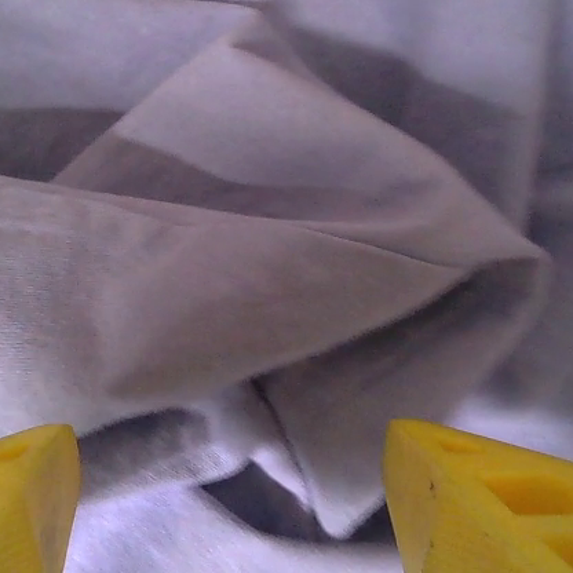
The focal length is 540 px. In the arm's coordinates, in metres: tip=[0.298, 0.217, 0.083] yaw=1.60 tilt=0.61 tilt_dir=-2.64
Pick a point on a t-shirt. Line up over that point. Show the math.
T-shirt: at (194, 270)
Where the gripper would land: (263, 416)
Gap right in the image ≈ -0.009 m
Gap up in the image ≈ 0.030 m
Image right, in the arm's axes = (cos(yaw), sin(yaw)) = (cos(1.60), sin(1.60)) = (-0.029, 1.000)
Image up, in the arm's axes = (-sin(yaw), cos(yaw)) = (-1.000, -0.029)
Move = gap right × image right + gap up × image up = -0.009 × (-0.029, 1.000) + 0.030 × (-1.000, -0.029) = (-0.030, -0.010) m
Goal = tip + move = (0.298, 0.217) + (-0.030, -0.010) = (0.268, 0.207) m
Length of the move = √((-0.030)² + (-0.010)²) = 0.032 m
Lined up before moving (within 0.02 m)? 0.032 ≥ 0.02, so no
